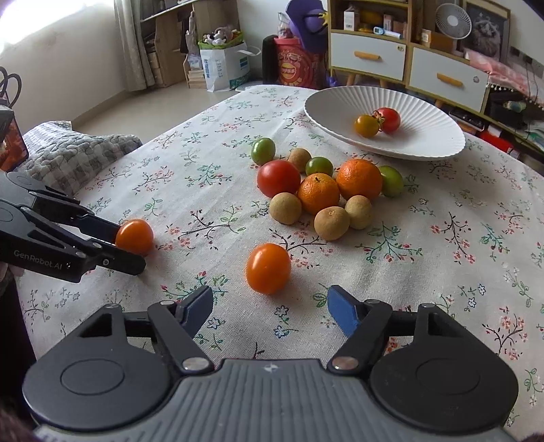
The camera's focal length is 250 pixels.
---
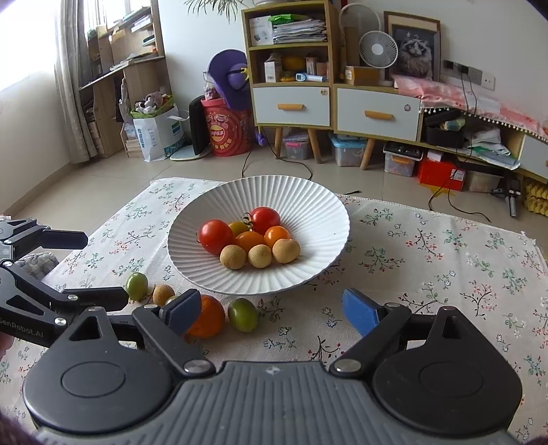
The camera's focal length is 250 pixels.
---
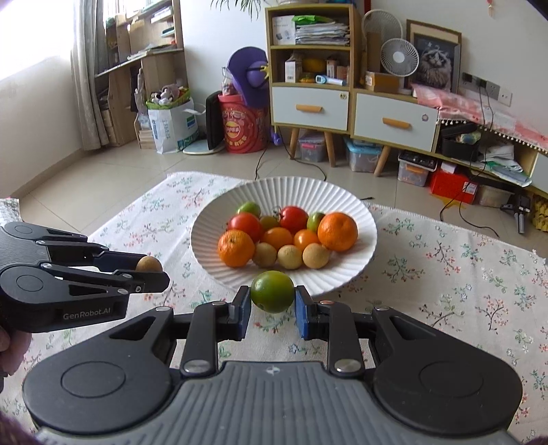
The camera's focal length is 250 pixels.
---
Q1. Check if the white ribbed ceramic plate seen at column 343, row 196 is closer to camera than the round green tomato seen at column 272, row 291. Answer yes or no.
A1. no

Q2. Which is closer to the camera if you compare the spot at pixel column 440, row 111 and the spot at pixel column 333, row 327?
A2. the spot at pixel column 333, row 327

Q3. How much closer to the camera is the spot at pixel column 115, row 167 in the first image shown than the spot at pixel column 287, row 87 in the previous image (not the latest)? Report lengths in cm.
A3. 66.8 cm

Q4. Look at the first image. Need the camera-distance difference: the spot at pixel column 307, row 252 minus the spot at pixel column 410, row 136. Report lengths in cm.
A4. -8.8 cm

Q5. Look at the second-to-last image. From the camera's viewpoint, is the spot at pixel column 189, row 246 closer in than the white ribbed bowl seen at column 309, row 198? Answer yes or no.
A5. yes

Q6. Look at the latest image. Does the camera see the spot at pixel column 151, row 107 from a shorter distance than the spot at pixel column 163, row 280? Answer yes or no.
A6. no

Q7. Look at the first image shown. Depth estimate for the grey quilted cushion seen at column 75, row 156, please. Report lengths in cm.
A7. 28.1 cm

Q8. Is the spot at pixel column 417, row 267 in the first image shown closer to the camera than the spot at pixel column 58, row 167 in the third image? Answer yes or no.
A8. yes

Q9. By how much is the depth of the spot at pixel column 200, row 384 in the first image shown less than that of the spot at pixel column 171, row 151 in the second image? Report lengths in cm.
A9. 144.6 cm

